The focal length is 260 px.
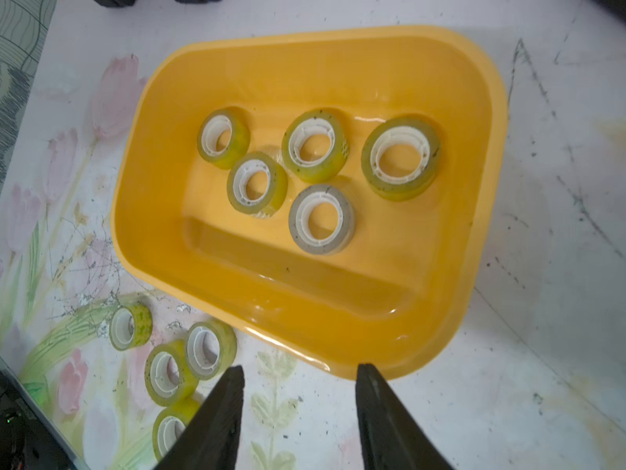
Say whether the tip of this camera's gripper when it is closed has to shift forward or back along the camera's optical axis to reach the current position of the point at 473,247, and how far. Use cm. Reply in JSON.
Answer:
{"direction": "forward", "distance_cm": 1.9}

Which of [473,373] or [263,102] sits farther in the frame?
[263,102]

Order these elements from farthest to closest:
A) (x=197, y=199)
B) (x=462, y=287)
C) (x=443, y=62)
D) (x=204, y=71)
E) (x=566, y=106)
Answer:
(x=197, y=199)
(x=204, y=71)
(x=566, y=106)
(x=443, y=62)
(x=462, y=287)

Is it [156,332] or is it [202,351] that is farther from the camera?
[156,332]

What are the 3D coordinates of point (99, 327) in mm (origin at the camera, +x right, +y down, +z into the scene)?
(-242, 97, 284)

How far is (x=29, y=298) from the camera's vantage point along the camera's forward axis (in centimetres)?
34.0

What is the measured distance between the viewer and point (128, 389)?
0.847 feet

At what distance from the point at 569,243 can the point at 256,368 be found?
219 millimetres

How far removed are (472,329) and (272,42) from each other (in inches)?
8.07

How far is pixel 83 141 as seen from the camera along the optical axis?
0.338m

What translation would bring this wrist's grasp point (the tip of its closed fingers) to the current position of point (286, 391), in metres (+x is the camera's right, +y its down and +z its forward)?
(-0.015, 0.062, 0.106)

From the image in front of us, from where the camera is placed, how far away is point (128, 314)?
0.256 meters

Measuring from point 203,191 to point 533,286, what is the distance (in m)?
0.259

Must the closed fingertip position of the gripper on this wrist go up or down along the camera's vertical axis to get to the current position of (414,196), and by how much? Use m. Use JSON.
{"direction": "up", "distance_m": 0.073}

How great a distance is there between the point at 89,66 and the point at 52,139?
11.6 cm

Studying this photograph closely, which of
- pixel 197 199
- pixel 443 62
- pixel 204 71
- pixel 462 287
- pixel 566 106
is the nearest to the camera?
pixel 462 287

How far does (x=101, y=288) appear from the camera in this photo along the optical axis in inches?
11.44

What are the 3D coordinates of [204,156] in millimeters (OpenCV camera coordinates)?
(-98, -66, 230)

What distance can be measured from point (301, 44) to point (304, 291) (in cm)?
15.4

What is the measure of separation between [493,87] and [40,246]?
519 millimetres

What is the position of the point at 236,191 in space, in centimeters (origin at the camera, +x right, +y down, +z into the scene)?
(-6.4, -3.4, 21.5)

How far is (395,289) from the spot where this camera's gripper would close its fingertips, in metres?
0.106

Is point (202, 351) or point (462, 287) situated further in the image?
point (202, 351)

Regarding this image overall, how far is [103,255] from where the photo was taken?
0.296 metres

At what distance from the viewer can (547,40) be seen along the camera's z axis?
0.170 meters

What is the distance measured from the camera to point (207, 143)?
0.777 feet

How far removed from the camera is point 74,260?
0.315 m
